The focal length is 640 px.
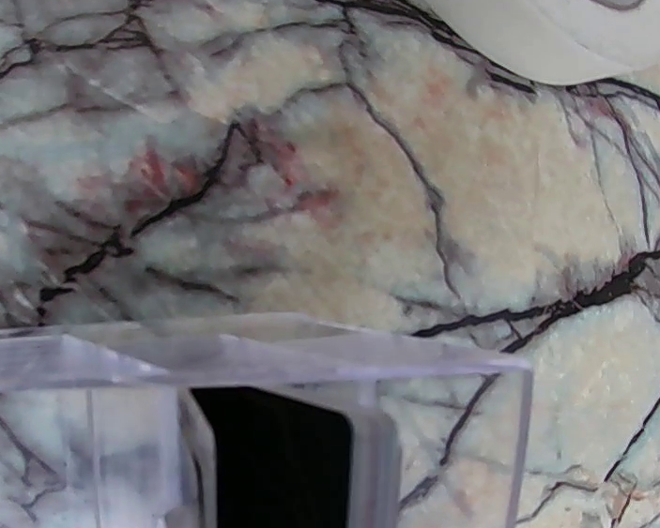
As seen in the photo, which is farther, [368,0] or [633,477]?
[633,477]

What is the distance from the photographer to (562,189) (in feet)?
0.658

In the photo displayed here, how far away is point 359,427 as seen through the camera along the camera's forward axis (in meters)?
0.092

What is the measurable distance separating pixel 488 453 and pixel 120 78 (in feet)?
0.504

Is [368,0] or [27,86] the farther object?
[368,0]

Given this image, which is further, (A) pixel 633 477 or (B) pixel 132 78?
(A) pixel 633 477

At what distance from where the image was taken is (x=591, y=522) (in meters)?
0.218

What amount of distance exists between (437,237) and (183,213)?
0.239 ft

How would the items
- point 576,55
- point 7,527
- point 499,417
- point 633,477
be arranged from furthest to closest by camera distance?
point 633,477 > point 499,417 > point 576,55 > point 7,527

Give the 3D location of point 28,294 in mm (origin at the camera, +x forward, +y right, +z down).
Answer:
(135, -70, 6)

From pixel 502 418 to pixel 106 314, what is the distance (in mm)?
126

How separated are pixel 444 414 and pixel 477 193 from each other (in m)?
0.066

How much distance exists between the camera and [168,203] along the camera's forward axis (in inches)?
5.84

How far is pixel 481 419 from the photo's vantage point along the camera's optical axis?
189 mm

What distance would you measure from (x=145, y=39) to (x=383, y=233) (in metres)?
0.080

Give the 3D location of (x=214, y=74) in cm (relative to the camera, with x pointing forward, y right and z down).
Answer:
(15.2, -2.7, -4.8)

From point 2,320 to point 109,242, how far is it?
0.104 feet

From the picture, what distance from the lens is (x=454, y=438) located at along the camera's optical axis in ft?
0.606

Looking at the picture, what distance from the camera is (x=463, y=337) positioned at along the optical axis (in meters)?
0.184

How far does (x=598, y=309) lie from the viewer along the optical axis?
0.689 ft

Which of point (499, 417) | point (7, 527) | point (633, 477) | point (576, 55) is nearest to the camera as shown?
point (7, 527)

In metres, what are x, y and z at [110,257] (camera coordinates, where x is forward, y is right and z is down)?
(0.143, -0.052, -0.002)

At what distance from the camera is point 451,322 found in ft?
0.598
